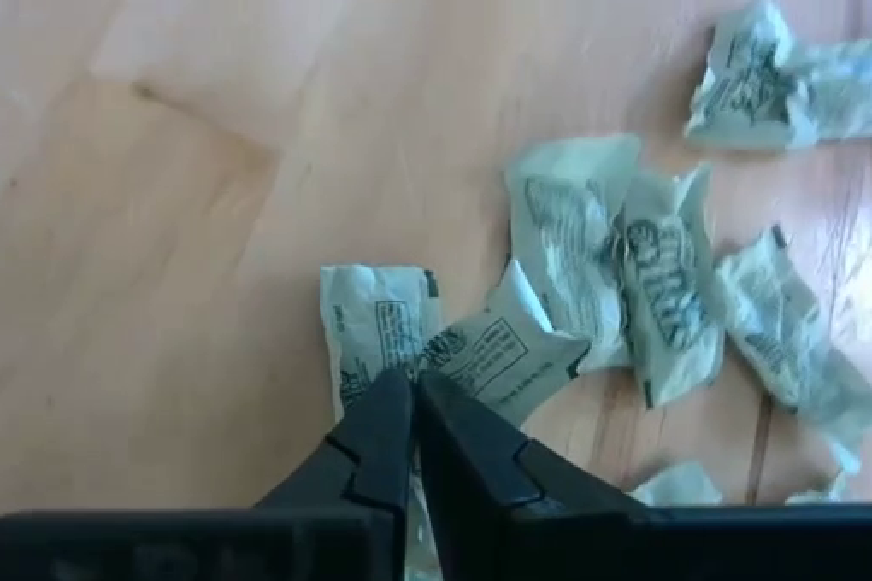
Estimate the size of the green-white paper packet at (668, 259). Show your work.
Real size: about 5.2 cm
Endpoints: (661, 176), (680, 394)
Size in pixels = sqrt((680 - 661)^2 + (394 - 176)^2) = 219 px
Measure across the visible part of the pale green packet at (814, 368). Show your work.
Real size: about 5.3 cm
Endpoints: (735, 255), (861, 436)
Size in pixels = sqrt((861 - 735)^2 + (436 - 255)^2) = 221 px
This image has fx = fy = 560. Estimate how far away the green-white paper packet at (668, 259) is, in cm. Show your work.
Distance = focal length * real size / size in pixels = 560 * 5.2 / 219 = 13.3 cm
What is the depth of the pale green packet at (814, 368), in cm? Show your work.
Distance = focal length * real size / size in pixels = 560 * 5.3 / 221 = 13.4 cm
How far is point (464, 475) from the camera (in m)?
0.08
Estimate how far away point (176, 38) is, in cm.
11.9
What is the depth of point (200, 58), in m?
0.12
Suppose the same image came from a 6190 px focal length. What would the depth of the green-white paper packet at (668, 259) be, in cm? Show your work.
Distance = focal length * real size / size in pixels = 6190 * 5.2 / 219 = 147.0 cm
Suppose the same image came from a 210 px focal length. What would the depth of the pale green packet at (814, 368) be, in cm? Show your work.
Distance = focal length * real size / size in pixels = 210 * 5.3 / 221 = 5.0 cm
